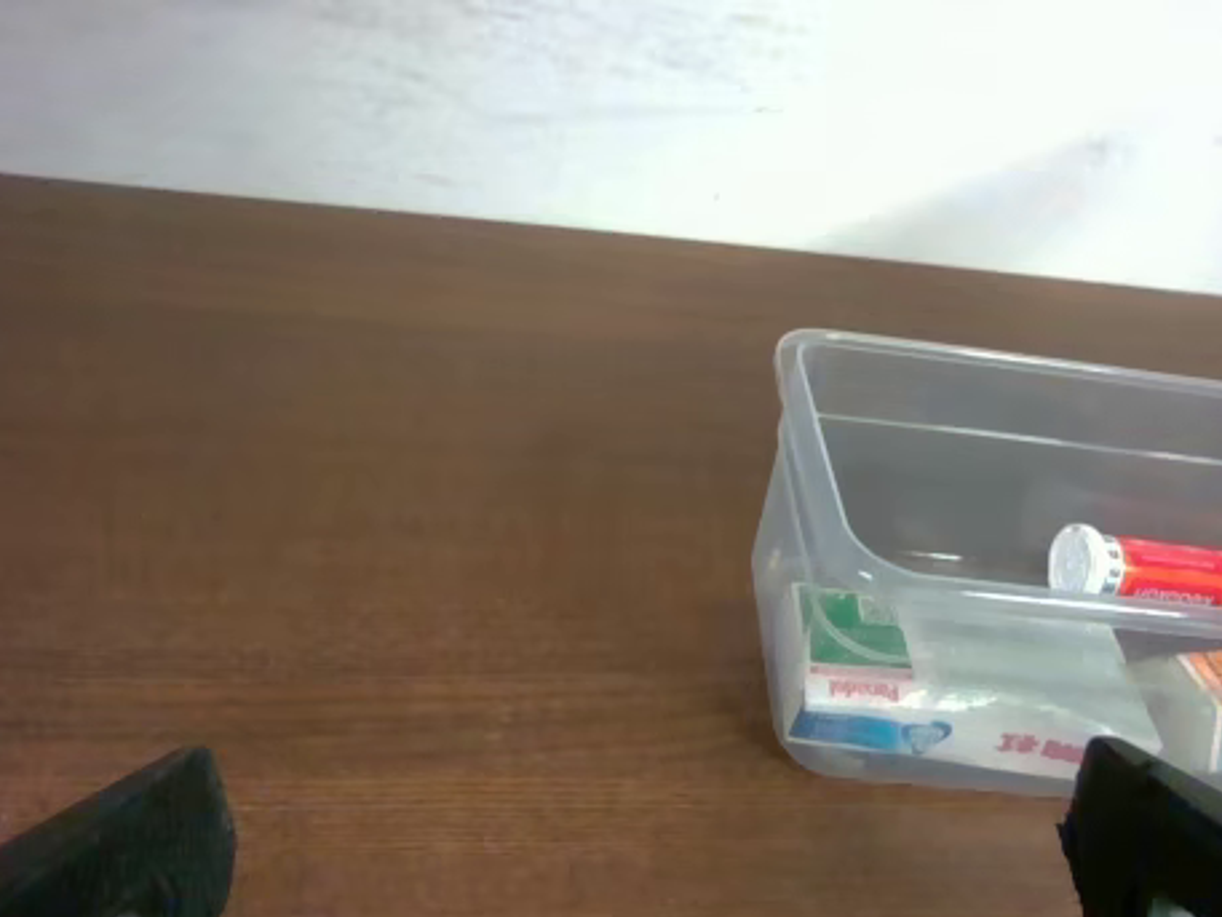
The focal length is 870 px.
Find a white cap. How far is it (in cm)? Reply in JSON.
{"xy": [1086, 557], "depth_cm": 35.3}
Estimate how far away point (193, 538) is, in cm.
32.6
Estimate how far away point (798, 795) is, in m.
0.280
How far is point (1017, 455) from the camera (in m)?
0.341
